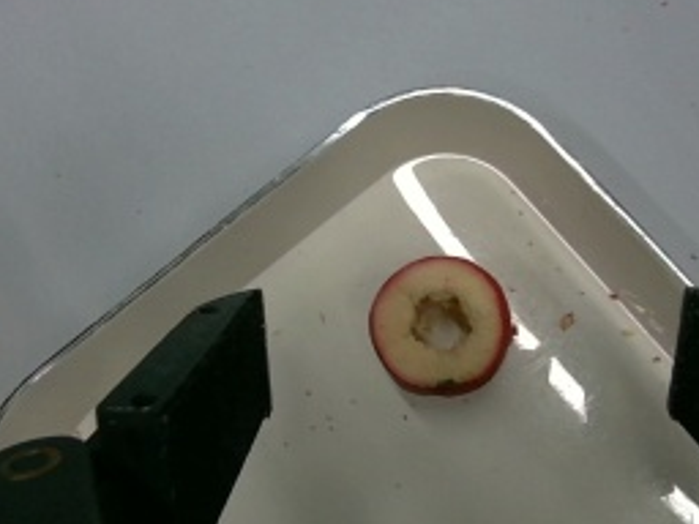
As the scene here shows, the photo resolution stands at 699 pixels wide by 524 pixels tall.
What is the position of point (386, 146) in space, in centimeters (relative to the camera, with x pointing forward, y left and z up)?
(14.2, -0.9, 2.7)

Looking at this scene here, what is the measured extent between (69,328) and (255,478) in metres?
0.06

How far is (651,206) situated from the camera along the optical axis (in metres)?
0.13

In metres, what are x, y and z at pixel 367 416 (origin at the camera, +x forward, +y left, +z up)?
(0.135, -0.004, -0.035)

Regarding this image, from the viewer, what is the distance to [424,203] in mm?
144

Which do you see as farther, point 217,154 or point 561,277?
point 217,154

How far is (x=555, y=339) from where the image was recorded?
0.13 m

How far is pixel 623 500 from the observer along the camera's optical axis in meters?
0.12

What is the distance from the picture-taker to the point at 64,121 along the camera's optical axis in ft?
0.57

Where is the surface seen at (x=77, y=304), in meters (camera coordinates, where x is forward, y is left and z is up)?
(0.161, 0.069, -0.011)

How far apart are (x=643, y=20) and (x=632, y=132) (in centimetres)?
3.1

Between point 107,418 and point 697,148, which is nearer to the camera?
point 107,418

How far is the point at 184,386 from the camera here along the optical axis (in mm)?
70

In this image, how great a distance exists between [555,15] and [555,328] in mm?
82

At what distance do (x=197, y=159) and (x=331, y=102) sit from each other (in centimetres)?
3.8

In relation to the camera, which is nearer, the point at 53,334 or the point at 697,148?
the point at 697,148

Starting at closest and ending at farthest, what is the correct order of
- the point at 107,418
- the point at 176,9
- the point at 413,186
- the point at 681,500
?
the point at 107,418
the point at 681,500
the point at 413,186
the point at 176,9

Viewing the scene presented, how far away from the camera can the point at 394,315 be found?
0.12 metres

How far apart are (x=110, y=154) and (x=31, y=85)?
0.112ft

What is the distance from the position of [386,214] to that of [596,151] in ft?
0.17

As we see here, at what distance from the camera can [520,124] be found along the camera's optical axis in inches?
5.00

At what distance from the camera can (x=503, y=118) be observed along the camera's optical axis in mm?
129

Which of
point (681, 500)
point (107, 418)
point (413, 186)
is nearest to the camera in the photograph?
point (107, 418)
